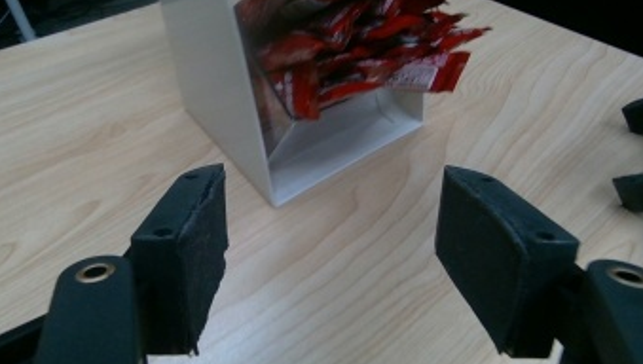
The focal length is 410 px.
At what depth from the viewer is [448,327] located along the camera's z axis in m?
0.213

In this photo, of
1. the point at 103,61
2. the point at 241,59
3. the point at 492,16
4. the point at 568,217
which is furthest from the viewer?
the point at 492,16

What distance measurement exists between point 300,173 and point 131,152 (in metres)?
0.121

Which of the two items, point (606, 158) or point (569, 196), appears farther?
point (606, 158)

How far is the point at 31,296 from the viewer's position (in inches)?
8.12

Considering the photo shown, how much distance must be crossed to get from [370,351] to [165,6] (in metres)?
0.230

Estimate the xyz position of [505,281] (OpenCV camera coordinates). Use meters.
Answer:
(0.033, 0.018, 0.077)

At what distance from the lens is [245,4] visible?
0.181 metres

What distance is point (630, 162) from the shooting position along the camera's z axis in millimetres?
304

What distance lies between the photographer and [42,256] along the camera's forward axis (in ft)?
0.729

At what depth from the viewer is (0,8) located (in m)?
1.436

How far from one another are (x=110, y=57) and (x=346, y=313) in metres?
0.310

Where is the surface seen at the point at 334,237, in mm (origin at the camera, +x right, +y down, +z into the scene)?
(7, 33, 244)

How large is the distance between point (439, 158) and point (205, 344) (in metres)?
0.194

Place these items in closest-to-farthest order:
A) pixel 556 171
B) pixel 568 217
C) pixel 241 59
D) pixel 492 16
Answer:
pixel 241 59, pixel 568 217, pixel 556 171, pixel 492 16

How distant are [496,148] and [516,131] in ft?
0.097

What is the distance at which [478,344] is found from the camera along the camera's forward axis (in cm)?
20.8

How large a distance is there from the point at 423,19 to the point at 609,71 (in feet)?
0.839

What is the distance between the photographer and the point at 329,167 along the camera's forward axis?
279 mm

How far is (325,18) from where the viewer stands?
0.188 meters

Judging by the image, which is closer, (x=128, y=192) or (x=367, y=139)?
(x=128, y=192)

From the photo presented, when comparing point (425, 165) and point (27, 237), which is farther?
point (425, 165)

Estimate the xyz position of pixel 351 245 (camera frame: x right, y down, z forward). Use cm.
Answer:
(1.7, 3.7, 24.1)
